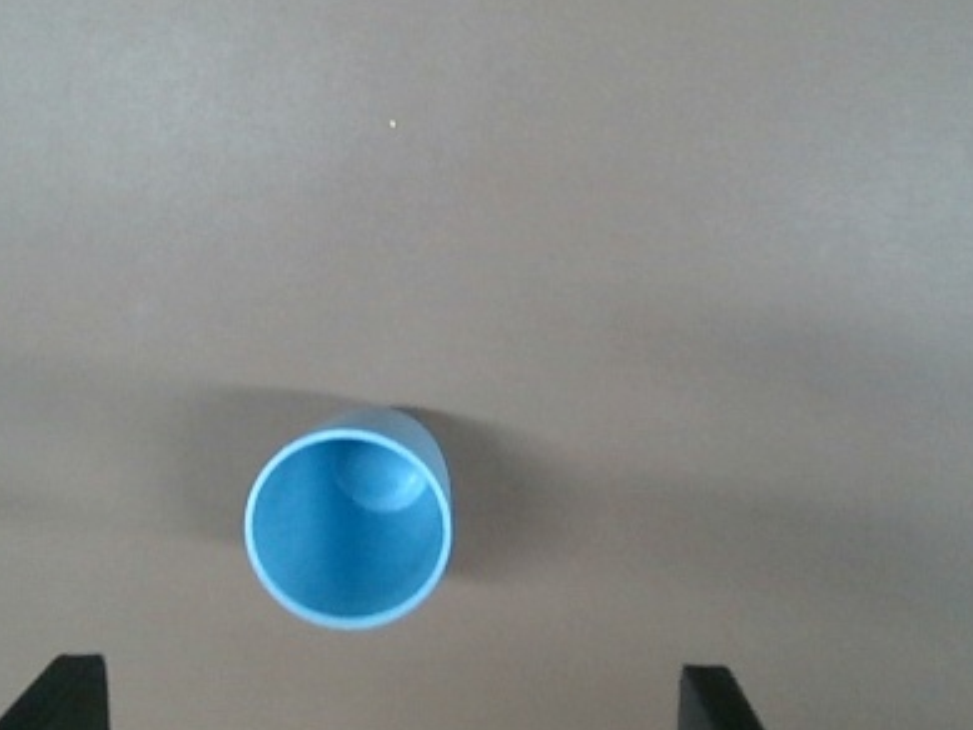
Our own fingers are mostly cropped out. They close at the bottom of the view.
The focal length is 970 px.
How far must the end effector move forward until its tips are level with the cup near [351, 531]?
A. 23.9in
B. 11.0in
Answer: B
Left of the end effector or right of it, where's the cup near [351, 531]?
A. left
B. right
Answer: A
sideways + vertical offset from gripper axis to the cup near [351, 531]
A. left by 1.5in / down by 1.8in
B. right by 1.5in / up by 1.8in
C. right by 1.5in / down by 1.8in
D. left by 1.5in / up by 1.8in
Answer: A
